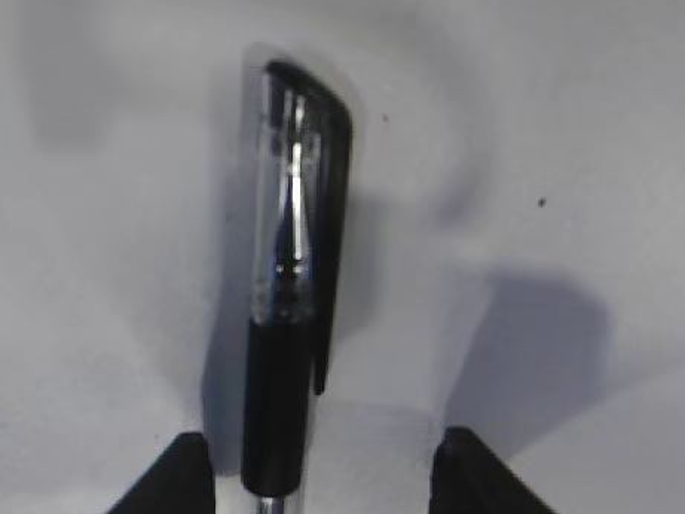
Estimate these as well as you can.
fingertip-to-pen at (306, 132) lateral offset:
Left: 1 millimeter
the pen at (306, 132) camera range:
101 millimeters
